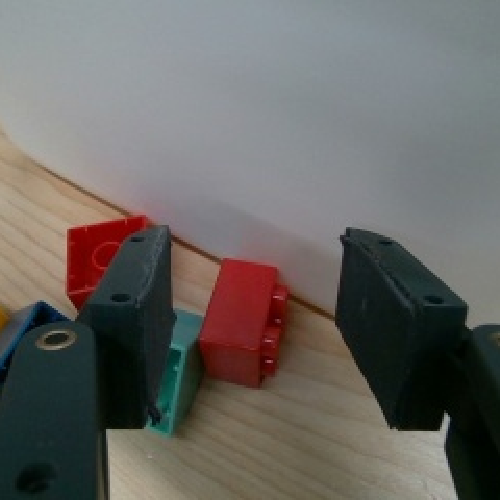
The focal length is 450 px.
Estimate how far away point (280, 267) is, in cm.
15.5
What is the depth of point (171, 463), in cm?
14.6
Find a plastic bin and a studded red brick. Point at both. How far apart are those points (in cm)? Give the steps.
Plastic bin: at (321, 115), depth ≈ 9.7 cm
Studded red brick: at (244, 319), depth ≈ 14.0 cm
Difference in the image plane ≈ 5.2 cm
Depth difference = 14.0 − 9.7 = 4.3 cm
Straight-line distance = √(difference in the image plane² + depth difference²) = √(5.2² + 4.3²) = 6.7 cm
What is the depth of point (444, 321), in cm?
7.3
